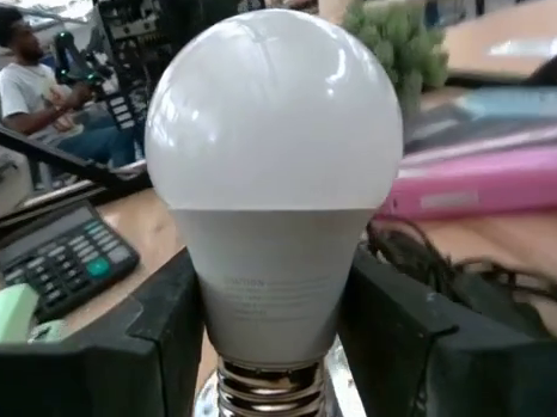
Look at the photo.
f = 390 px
**Grasp planning: width of the bulb at (274, 126)? Tell me briefly.**
Best guess: 1.9 inches.

**How far from the camera would you say the pink stapler at (526, 178) is? Tell me briefly.**
10.0 inches from the camera.

**what length is the bulb at (274, 126)
Tell me briefly.**
Looks like 2.7 inches.

